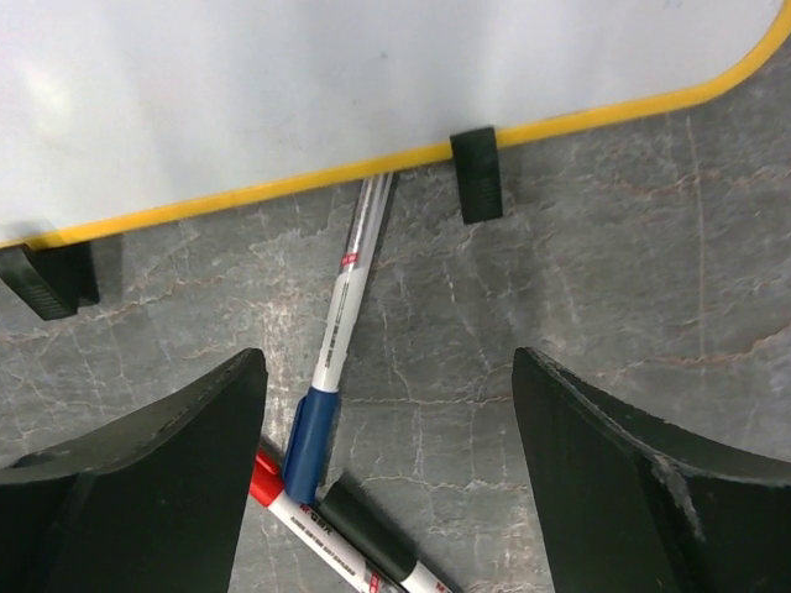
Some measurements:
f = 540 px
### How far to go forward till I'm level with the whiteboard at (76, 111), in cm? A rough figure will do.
5

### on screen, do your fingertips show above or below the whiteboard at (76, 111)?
below

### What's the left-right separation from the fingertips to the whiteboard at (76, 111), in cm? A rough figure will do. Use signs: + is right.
-9

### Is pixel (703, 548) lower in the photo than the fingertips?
yes

